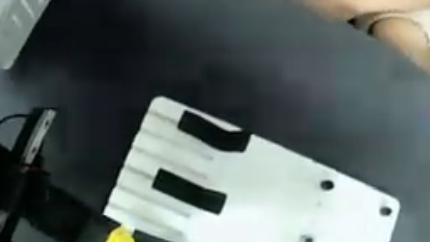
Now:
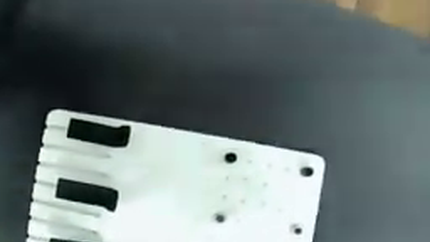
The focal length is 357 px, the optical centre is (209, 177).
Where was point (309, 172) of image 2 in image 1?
[387, 212]
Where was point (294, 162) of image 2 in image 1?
[377, 201]
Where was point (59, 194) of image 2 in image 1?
[156, 185]
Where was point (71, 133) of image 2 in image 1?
[182, 126]
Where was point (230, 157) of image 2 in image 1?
[327, 184]
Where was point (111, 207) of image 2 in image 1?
[215, 210]
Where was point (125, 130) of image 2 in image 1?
[240, 136]
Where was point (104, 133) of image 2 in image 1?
[214, 134]
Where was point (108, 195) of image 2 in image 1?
[213, 198]
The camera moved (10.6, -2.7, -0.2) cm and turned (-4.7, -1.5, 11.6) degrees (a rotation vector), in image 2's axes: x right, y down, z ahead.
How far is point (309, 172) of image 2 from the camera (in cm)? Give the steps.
Match in image 1: (387, 212)
Lens distortion: too large to triangulate
Depth ≈ 35.7 cm
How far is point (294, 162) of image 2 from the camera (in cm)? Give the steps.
Match in image 1: (377, 201)
Lens distortion: too large to triangulate
Depth ≈ 35.9 cm
